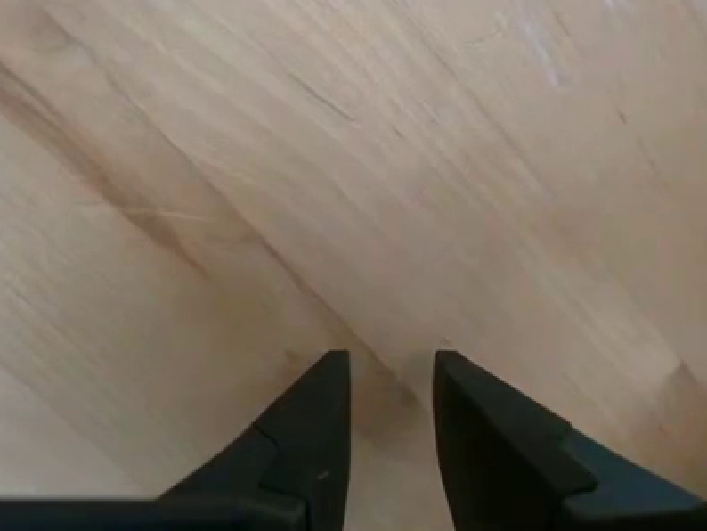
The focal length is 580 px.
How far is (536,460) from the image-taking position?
0.211 ft

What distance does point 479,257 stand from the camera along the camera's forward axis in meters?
0.12

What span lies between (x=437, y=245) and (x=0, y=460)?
0.09m

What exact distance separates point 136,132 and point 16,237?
2.7 cm

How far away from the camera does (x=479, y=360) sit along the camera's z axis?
11.7 centimetres

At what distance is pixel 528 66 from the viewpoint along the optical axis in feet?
0.37

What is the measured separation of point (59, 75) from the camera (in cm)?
9.6

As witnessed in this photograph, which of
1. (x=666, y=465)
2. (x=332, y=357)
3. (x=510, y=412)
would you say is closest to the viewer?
(x=510, y=412)

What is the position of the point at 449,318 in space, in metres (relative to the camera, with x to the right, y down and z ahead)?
(0.019, 0.010, 0.115)

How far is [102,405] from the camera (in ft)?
0.34

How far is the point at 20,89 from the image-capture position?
0.10 metres

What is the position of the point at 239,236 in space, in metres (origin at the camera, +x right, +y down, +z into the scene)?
(-0.021, -0.005, 0.105)

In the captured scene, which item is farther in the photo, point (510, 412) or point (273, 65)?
point (273, 65)

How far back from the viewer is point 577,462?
6.3 cm

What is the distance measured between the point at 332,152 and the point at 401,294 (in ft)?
0.10

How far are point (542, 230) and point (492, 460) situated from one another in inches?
2.22

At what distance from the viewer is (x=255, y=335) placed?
0.11 meters

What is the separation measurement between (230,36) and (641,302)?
0.323 ft

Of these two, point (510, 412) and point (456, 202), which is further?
point (456, 202)

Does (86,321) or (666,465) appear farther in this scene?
(666,465)

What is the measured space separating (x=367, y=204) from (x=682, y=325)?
2.97 inches

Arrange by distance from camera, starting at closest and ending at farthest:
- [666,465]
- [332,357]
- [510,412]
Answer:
1. [510,412]
2. [332,357]
3. [666,465]

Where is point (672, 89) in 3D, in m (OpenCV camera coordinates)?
(0.066, -0.036, 0.120)
